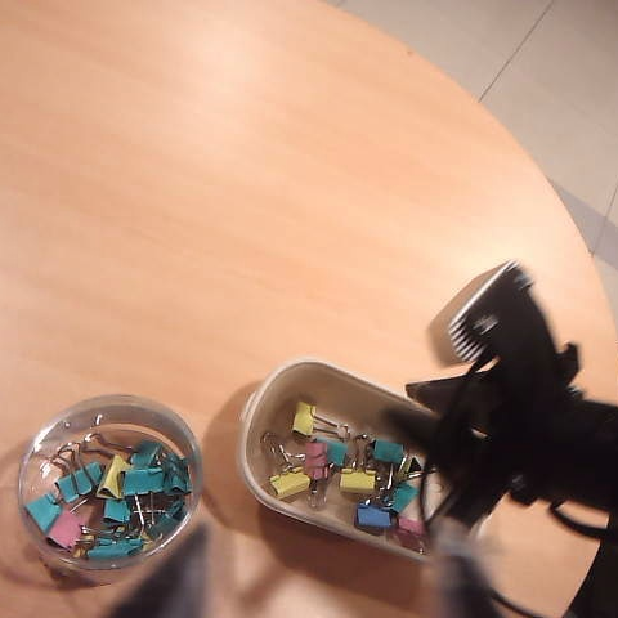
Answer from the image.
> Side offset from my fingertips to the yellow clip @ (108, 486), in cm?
15.9 cm left
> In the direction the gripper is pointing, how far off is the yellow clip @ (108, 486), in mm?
198 mm
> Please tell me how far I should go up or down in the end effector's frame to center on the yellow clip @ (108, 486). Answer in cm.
19.1 cm down
